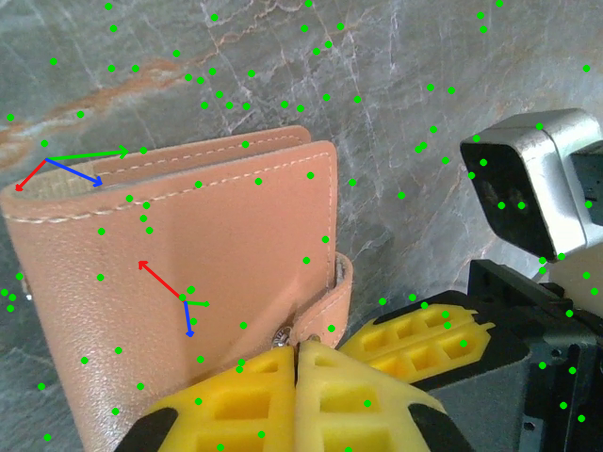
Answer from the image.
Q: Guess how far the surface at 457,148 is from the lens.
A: 18.3 centimetres
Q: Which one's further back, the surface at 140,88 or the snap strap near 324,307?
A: the snap strap near 324,307
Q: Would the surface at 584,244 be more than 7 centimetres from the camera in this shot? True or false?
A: true
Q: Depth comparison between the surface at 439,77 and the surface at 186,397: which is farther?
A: the surface at 439,77
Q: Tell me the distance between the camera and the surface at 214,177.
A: 7.5 centimetres
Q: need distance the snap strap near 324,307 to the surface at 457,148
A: 12.3 centimetres
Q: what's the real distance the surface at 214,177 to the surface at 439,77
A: 12.4 centimetres
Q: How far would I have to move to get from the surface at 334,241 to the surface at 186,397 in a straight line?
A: 5.7 centimetres
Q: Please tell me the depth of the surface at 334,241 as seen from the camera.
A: 10.6 centimetres
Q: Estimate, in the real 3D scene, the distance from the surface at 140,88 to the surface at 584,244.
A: 12.4 centimetres
